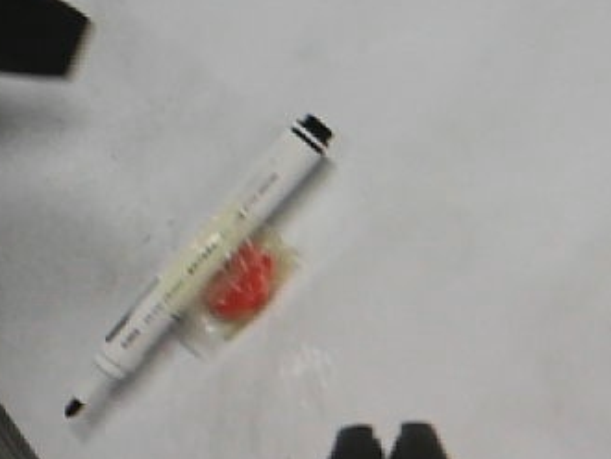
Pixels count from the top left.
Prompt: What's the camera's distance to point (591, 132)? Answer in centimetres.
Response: It's 29.8 centimetres away.

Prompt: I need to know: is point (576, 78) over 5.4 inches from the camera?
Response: Yes.

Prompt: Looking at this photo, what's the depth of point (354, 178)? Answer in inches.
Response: It's 13.2 inches away.

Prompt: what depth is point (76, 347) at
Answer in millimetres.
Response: Maybe 364 millimetres.

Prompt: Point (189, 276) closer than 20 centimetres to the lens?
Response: No.

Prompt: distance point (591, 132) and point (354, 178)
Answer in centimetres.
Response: Best guess: 8.7 centimetres.

